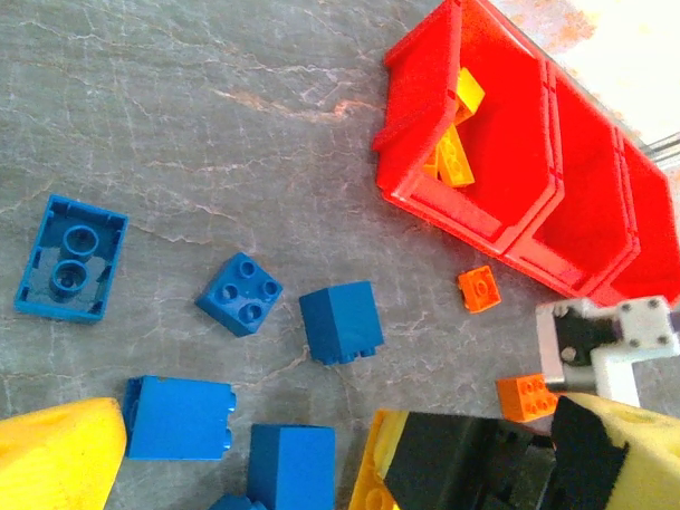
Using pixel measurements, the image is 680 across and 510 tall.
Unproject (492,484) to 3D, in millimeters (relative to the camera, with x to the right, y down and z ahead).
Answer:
(62, 93, 178)

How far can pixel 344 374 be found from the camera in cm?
27.2

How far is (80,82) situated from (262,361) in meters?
0.176

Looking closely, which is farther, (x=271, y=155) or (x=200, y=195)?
(x=271, y=155)

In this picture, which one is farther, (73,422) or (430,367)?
(430,367)

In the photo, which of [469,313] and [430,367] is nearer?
[430,367]

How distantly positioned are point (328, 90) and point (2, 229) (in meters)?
0.228

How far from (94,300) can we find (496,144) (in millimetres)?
336

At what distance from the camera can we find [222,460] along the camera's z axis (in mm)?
216

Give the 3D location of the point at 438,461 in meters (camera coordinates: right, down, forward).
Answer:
(0.042, 0.089, 0.190)

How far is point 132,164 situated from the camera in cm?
22.7

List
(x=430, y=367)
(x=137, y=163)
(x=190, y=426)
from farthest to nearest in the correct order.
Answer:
(x=430, y=367), (x=137, y=163), (x=190, y=426)

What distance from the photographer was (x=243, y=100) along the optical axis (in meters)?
0.280

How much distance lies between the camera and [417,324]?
0.320 m

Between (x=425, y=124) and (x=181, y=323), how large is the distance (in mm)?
193

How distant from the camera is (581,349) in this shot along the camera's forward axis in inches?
7.33

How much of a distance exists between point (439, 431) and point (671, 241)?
416mm

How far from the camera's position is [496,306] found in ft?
1.254

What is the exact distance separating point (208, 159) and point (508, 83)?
285 millimetres

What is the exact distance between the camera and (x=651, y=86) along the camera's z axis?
686 millimetres

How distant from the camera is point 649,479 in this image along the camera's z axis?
0.061 meters

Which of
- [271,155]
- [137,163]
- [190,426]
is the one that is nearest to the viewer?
[190,426]

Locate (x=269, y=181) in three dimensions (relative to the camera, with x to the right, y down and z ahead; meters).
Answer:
(-0.044, -0.046, 0.276)
